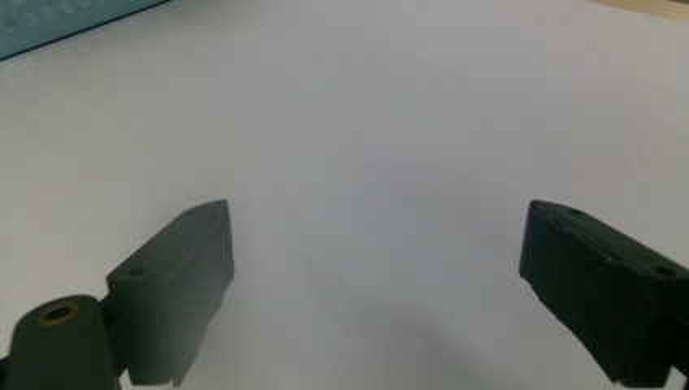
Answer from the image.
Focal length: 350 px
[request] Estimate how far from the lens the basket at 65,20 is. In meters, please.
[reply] 0.314 meters
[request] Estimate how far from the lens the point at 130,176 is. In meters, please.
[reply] 0.203 meters
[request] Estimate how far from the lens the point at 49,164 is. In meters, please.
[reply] 0.212 meters
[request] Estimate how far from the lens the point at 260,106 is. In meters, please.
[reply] 0.240 meters
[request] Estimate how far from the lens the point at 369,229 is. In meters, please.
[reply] 0.172 meters
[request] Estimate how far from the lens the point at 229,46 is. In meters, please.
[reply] 0.298 meters
